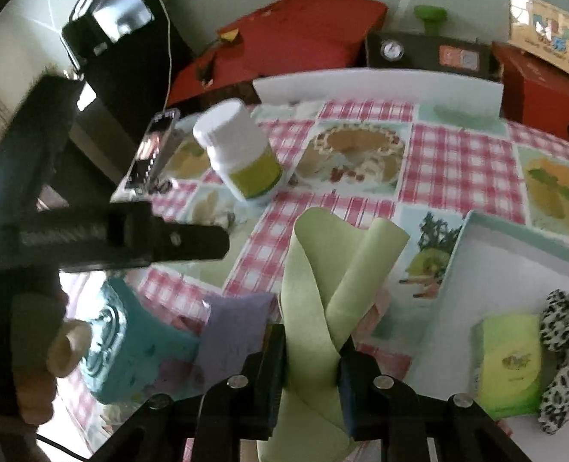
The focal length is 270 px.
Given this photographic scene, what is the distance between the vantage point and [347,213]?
0.232 m

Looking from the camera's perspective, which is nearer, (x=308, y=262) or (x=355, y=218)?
(x=308, y=262)

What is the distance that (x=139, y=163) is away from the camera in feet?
1.379

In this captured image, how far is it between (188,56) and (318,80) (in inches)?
20.64

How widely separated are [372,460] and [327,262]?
13.2cm

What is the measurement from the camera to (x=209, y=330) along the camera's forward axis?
18.6 cm

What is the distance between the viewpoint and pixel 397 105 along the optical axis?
29.5 centimetres

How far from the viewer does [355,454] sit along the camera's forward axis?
11.9cm

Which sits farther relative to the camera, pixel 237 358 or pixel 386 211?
pixel 386 211

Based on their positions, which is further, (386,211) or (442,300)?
(386,211)

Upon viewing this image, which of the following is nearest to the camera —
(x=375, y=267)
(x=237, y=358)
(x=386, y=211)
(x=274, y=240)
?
(x=375, y=267)

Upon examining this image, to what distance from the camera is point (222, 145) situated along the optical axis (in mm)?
215

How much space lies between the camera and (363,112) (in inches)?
12.12

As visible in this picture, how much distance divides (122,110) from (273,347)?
0.745 metres

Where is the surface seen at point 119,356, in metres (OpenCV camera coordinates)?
(-0.105, 0.073, 0.127)

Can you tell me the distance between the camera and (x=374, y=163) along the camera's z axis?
0.836 feet

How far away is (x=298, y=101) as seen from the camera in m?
0.374

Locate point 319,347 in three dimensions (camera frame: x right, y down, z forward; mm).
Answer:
(14, 47, 98)

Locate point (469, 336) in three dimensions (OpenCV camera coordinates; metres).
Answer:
(0.122, 0.067, 0.133)

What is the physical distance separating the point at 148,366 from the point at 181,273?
13.0cm

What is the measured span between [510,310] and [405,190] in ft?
0.453

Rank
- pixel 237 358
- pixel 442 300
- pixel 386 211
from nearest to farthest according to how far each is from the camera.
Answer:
pixel 442 300
pixel 237 358
pixel 386 211

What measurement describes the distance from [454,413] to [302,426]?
0.067 metres
